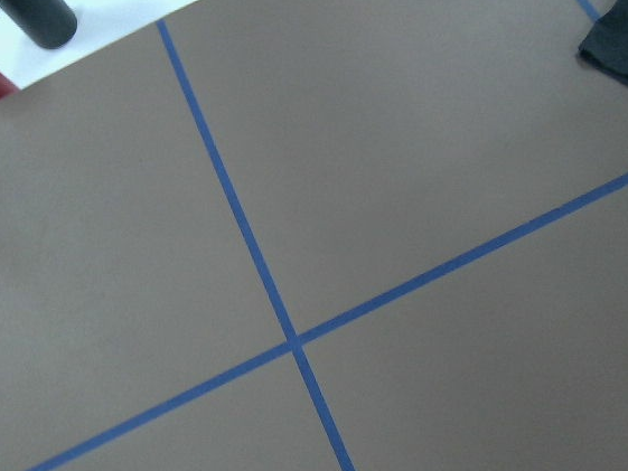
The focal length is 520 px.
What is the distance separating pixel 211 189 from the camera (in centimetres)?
53.0

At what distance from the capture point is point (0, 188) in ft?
1.872

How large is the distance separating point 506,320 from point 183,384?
0.294 metres

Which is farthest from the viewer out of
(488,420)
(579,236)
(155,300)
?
(155,300)

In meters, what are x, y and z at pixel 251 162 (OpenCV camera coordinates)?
(-0.064, -0.074, 0.533)

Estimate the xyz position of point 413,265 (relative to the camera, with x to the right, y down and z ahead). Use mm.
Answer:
(91, 28, 474)

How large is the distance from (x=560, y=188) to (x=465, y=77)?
0.477 feet

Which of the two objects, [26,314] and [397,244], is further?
[26,314]

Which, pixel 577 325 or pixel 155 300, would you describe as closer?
pixel 577 325

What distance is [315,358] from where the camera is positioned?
1.517 feet

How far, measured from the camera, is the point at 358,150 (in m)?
0.518

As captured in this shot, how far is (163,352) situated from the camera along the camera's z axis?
1.593 feet

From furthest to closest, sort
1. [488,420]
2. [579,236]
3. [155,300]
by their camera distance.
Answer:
[155,300] > [579,236] > [488,420]

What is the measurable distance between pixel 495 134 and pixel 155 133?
349 millimetres

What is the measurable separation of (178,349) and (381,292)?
0.196m

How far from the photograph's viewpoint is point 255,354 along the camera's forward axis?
18.58 inches

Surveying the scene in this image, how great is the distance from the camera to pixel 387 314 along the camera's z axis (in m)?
0.464

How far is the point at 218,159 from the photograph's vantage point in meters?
0.539

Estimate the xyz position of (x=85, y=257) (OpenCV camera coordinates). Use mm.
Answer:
(-231, 23, 529)

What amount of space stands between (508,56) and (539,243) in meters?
0.196

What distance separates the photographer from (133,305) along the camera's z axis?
0.504 m

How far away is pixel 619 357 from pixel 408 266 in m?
0.188
